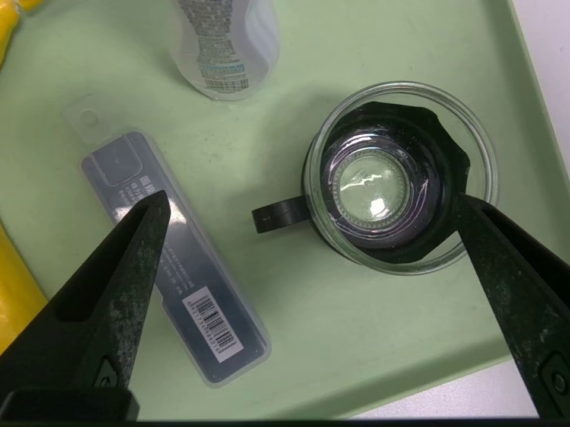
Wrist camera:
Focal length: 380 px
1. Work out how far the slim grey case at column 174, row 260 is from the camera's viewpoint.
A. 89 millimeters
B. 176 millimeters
B. 176 millimeters
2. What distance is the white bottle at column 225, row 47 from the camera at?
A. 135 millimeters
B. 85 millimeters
A. 135 millimeters
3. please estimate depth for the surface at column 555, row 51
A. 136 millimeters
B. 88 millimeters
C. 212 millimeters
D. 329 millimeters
C. 212 millimeters
